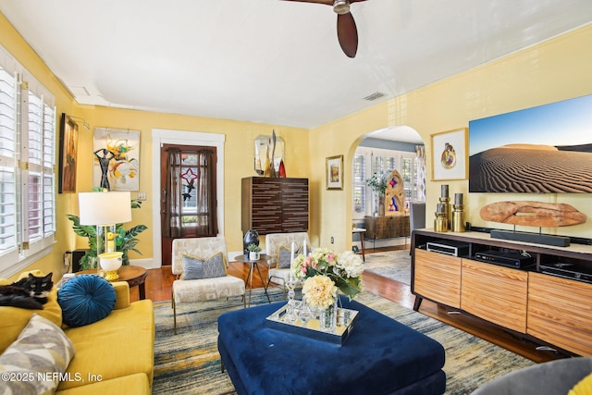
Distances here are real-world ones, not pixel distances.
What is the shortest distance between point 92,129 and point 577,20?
5.90 m

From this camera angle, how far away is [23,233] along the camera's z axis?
8.50ft

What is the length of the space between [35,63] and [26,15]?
2.68 ft

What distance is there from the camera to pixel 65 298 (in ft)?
6.45

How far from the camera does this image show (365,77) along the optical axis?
137 inches

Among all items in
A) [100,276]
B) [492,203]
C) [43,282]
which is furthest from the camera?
[492,203]

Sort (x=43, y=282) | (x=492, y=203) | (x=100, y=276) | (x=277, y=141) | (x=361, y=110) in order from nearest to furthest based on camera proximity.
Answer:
(x=43, y=282) → (x=100, y=276) → (x=492, y=203) → (x=361, y=110) → (x=277, y=141)

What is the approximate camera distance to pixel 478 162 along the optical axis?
10.2ft

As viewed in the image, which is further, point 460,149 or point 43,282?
point 460,149

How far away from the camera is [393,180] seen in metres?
7.48

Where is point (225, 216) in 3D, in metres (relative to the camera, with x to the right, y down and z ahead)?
(-1.32, 0.35, 5.65)

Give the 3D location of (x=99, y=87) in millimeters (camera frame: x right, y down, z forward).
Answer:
(-2519, -1411, 3875)

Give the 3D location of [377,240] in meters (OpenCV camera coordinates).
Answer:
(1.93, 1.00, 7.11)

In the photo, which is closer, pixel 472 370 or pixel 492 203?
pixel 472 370

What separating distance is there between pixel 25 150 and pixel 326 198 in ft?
14.6

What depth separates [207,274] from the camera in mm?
3166

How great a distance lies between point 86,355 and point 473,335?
296cm

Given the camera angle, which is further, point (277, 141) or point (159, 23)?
point (277, 141)

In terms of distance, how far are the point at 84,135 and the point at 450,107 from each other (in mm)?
5203

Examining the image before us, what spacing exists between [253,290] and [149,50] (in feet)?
9.61

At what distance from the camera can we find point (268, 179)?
5.52 metres

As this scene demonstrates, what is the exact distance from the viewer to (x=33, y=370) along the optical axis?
4.08 ft

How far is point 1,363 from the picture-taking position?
117 centimetres
